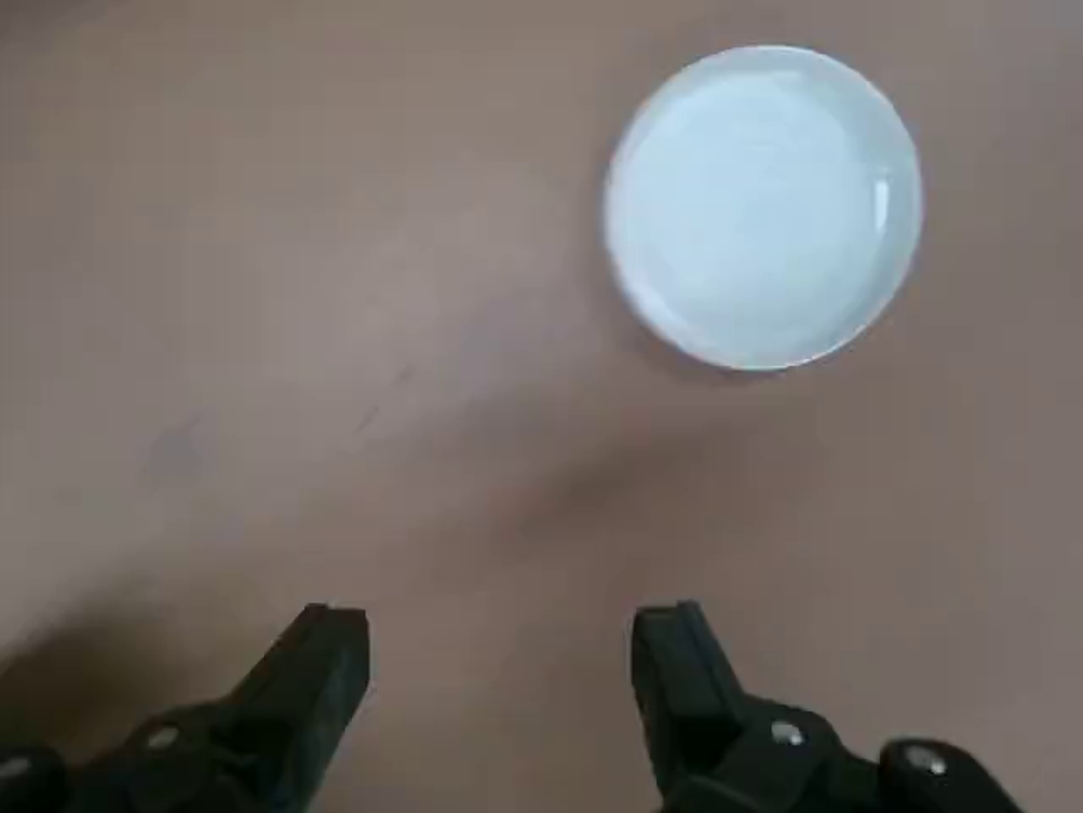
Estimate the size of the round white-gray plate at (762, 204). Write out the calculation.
Real size: about 18.8 cm
Edge pixels: (763, 46), (763, 370)
Size in the image = 370 - 46 = 324 px
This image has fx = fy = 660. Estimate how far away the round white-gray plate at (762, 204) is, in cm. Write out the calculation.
Depth = focal length * real size / size in the image = 660 * 18.8 / 324 = 38.3 cm
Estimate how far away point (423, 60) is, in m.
0.39
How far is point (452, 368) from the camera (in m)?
0.41
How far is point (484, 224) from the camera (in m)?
0.40
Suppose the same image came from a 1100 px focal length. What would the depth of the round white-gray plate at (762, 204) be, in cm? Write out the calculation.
Depth = focal length * real size / size in the image = 1100 * 18.8 / 324 = 63.8 cm
